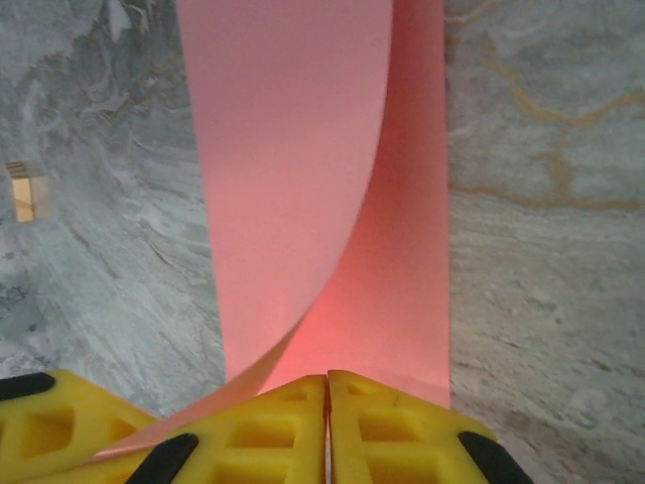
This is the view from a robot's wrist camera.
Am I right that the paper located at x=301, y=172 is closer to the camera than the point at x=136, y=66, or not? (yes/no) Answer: Yes
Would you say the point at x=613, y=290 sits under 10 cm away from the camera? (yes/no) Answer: Yes
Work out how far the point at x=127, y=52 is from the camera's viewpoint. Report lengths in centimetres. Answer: About 17.7 cm
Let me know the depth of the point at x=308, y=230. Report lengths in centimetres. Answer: About 12.0 cm
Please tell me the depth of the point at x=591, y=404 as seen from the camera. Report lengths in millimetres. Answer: About 76 mm
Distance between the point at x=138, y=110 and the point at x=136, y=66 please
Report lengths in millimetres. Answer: About 20 mm
